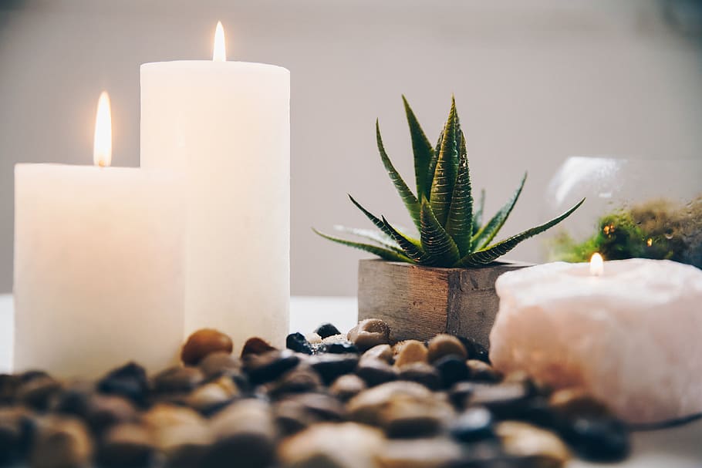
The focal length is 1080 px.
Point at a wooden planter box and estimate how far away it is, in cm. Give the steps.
Pixel: (430, 298)
Endpoints: (358, 294), (498, 301)
Span in pixels = √((498 - 358)² + (301 - 294)²) = 140 px
Real span ≈ 6.8 cm
Distance = focal length × real span / span in pixels = 1080 × 6.8 / 140 = 52.5 cm
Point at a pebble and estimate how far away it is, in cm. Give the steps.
Pixel: (399, 408)
Endpoints: (346, 405), (452, 412)
Span in pixels = √((452 - 346)² + (412 - 405)²) = 106 px
Real span ≈ 3.7 cm
Distance = focal length × real span / span in pixels = 1080 × 3.7 / 106 = 37.7 cm
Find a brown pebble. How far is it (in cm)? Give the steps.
Pixel: (577, 404)
Endpoints: (548, 399), (610, 412)
Span in pixels = √((610 - 548)² + (412 - 399)²) = 63 px
Real span ≈ 2.3 cm
Distance = focal length × real span / span in pixels = 1080 × 2.3 / 63 = 39.4 cm
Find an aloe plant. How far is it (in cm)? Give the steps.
Pixel: (440, 207)
Endpoints: (350, 196), (556, 223)
Span in pixels = √((556 - 350)² + (223 - 196)²) = 208 px
Real span ≈ 10.2 cm
Distance = focal length × real span / span in pixels = 1080 × 10.2 / 208 = 53.0 cm
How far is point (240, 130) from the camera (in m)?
0.49
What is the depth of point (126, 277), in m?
0.43
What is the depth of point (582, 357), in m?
0.41
